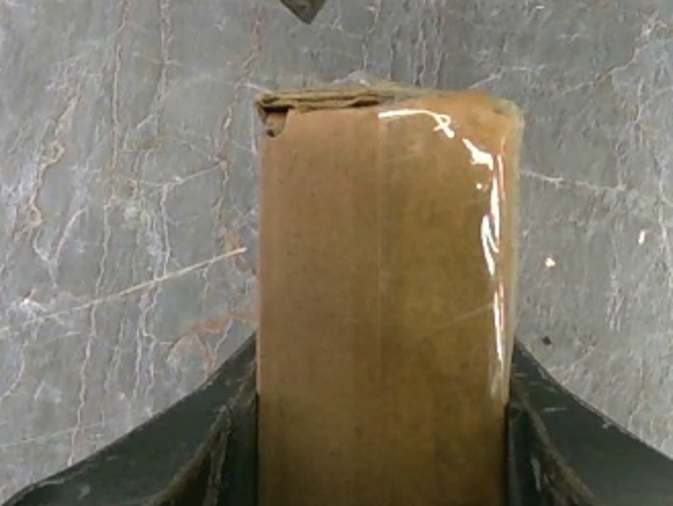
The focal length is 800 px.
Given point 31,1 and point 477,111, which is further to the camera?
point 31,1

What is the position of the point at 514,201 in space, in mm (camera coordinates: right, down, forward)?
(23, -7, 104)

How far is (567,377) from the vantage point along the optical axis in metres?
0.224

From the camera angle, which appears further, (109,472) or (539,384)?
(539,384)

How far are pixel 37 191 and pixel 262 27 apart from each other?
0.093 meters

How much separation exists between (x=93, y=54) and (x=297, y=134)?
183 mm

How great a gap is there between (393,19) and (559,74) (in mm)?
51

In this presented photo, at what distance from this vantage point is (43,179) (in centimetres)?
27.0

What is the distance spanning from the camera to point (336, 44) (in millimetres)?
240

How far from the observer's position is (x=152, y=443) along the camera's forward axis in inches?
3.64

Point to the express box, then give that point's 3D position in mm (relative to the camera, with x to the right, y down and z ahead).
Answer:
(383, 218), at (6, -4, 101)

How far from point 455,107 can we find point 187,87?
16.8 centimetres

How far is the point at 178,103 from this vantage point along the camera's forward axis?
25.5cm

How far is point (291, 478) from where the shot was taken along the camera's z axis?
0.343 ft

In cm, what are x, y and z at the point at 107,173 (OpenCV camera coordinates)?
(-7.3, -2.6, 26.3)

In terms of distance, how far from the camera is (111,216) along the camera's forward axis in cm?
26.3

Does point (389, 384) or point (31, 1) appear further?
point (31, 1)

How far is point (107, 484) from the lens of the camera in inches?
3.12
